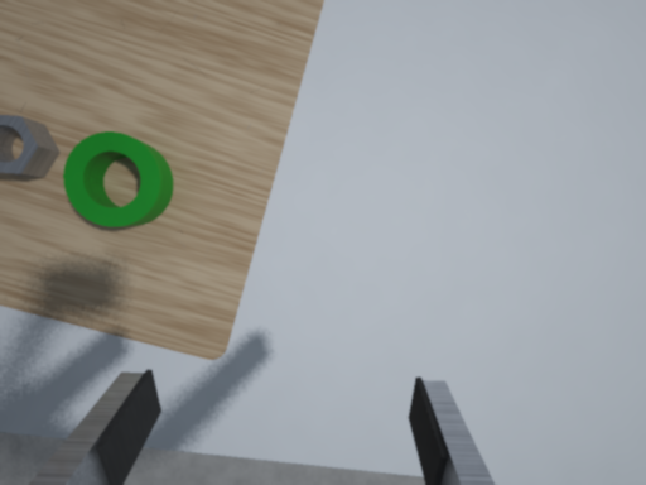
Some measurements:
Q1. Should the end effector go left or right so it's aligned with the roll of tape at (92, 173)?
A1. left

Q2. Report the distance the nut lies ahead of the fingertips along the gripper's heading. [inches]
A2. 4.5 in

Q3. Before approaching the nut, how far must I move horizontally and vertically to be lined up (inches)?
A3. left: 6.0 in, then up: 2.3 in

Q4. I want to touch point (67, 207). How should I move, in my own frame (inches)?
A4. left: 5.8 in, then up: 0.9 in, then forward: 4.8 in

